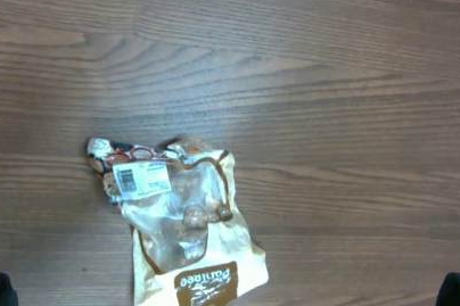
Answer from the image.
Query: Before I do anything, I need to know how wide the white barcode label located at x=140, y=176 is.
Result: around 4.6cm
